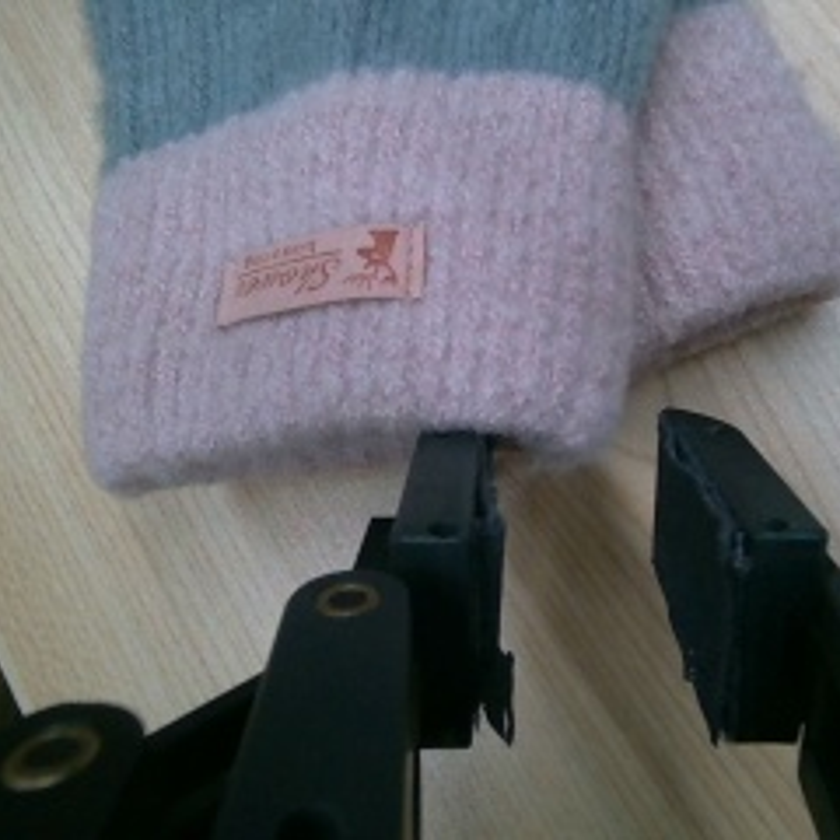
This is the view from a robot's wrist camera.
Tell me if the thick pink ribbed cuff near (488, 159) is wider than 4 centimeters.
yes
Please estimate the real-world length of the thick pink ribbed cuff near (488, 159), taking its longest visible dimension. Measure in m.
Looks like 0.083 meters.
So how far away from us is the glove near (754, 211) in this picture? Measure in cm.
It's about 11.4 centimeters away.
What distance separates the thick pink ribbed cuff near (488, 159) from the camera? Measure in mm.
I'd estimate 107 millimeters.
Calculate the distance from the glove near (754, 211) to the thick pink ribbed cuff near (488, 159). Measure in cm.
I get 4.1 centimeters.
